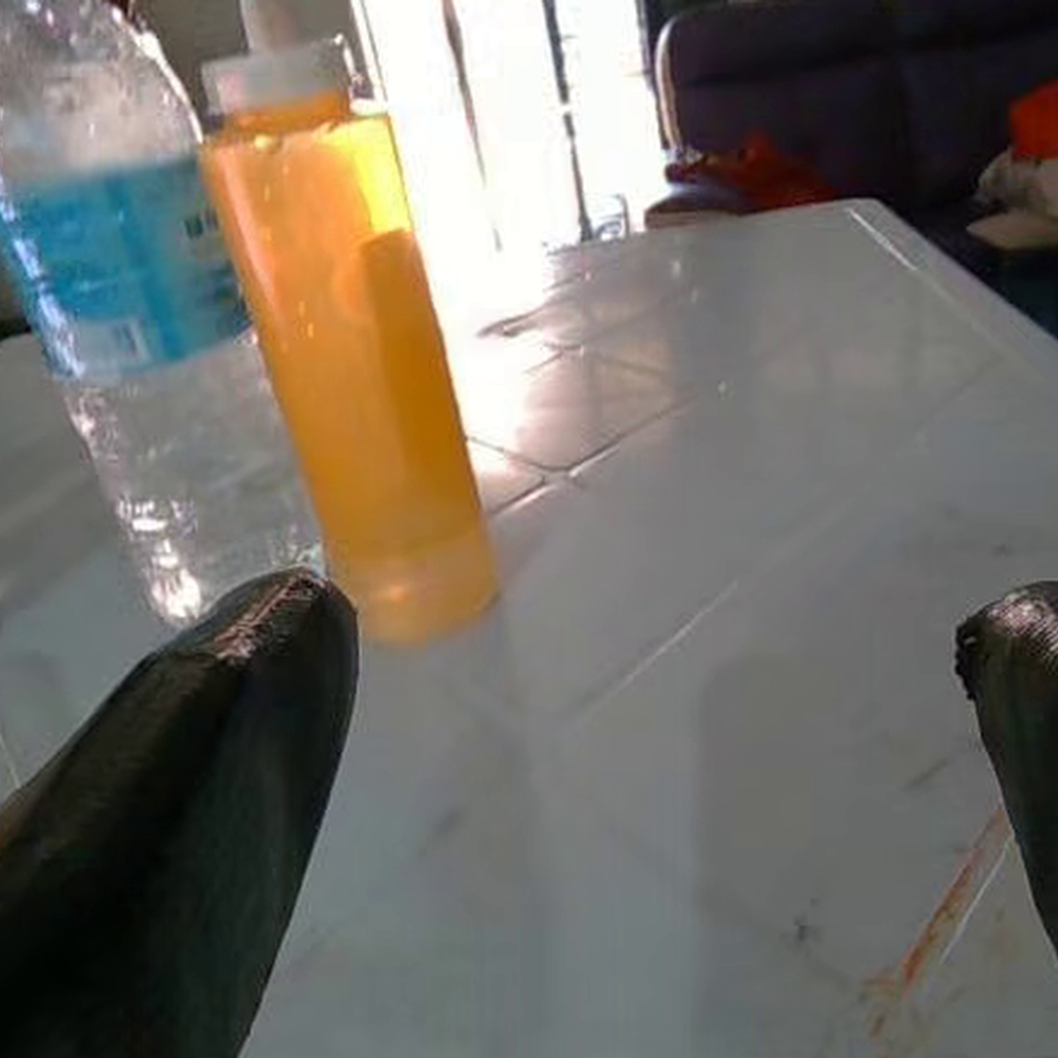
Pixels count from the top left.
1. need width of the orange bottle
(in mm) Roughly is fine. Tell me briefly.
The orange bottle: about 49 millimetres.
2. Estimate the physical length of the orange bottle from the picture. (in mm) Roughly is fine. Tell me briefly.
167 millimetres end to end.
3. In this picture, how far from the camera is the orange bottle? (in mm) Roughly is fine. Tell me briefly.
242 millimetres or so.
